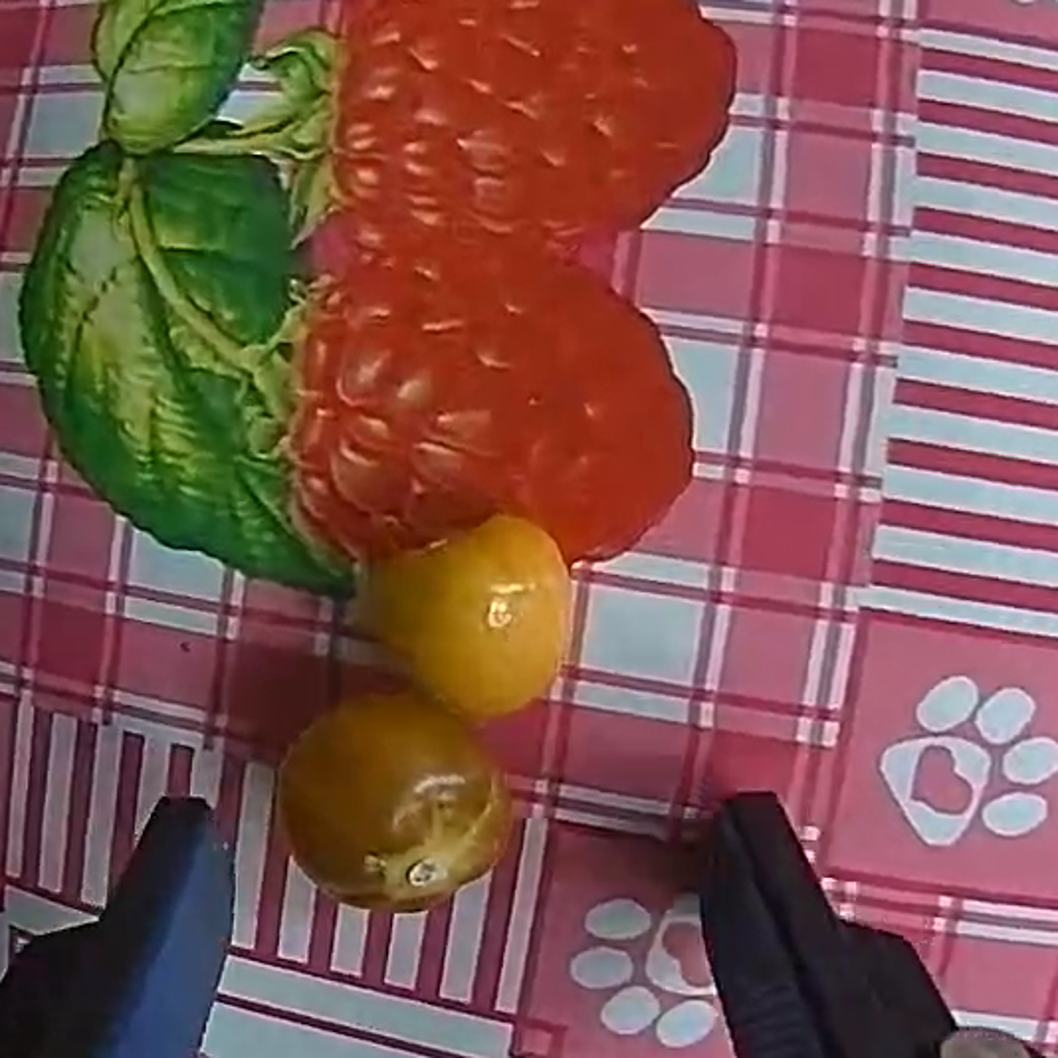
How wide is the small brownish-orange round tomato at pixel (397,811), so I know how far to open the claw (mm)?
22 mm
